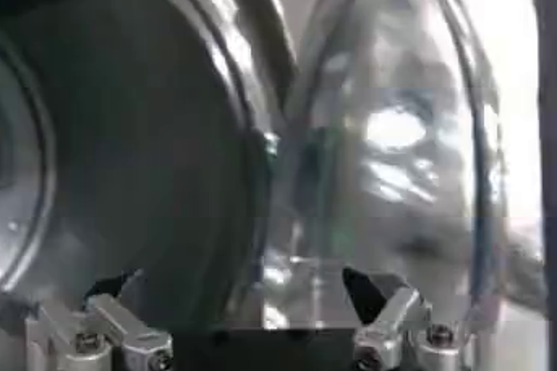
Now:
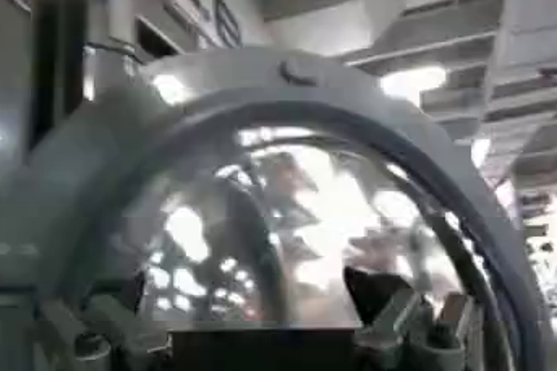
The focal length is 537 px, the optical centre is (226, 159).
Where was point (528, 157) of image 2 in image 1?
out of view
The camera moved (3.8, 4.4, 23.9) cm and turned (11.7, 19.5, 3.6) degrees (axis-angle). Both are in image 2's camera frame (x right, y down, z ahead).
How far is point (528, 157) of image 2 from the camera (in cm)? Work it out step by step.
Match in image 1: out of view, so can't triangulate
Estimated depth ≈ 680.8 cm
